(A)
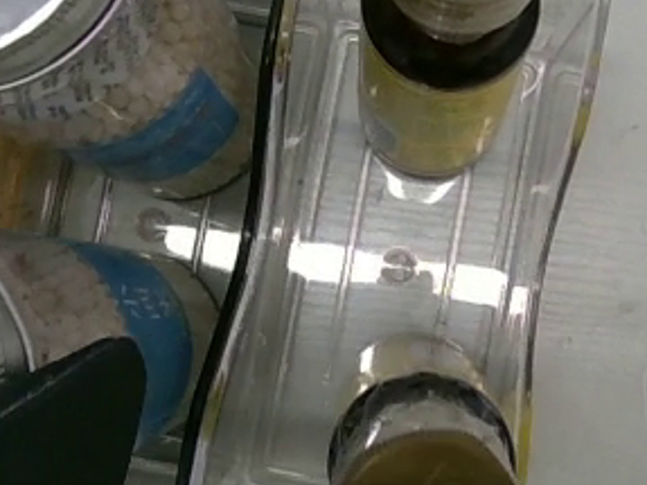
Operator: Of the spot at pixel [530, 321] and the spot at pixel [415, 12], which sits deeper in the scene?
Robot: The more distant is the spot at pixel [530, 321].
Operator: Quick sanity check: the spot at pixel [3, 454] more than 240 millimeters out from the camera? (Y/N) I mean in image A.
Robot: N
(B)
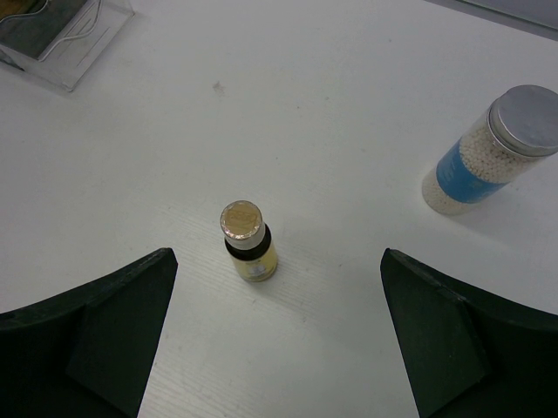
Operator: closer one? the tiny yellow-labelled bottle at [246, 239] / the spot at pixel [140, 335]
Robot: I'd say the spot at pixel [140, 335].
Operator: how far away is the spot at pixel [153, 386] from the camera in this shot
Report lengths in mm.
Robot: Its depth is about 326 millimeters.
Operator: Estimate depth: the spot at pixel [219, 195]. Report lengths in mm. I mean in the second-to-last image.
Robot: 284 millimeters.
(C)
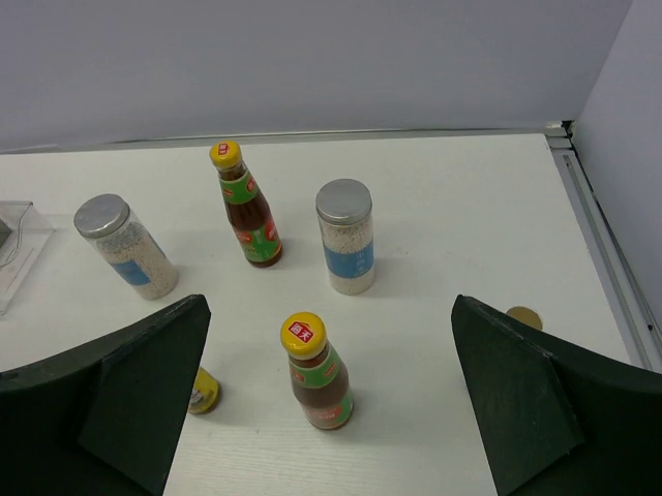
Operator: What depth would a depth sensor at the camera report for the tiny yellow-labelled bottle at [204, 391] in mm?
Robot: Roughly 418 millimeters.
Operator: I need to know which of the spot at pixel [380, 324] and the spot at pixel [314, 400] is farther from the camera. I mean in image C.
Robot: The spot at pixel [380, 324] sits farther back.
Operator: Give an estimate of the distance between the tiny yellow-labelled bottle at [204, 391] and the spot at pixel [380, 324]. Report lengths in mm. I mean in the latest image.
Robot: About 210 millimeters.
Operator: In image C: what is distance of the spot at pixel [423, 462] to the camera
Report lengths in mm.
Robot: 395 millimeters from the camera.
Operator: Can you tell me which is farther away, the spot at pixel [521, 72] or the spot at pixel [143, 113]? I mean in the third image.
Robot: I'd go with the spot at pixel [143, 113].
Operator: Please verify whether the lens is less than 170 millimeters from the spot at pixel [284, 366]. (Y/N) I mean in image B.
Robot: N
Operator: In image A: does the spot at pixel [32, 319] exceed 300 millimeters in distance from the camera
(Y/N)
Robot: N
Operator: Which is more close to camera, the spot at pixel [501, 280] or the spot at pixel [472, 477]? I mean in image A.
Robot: It's the spot at pixel [472, 477].
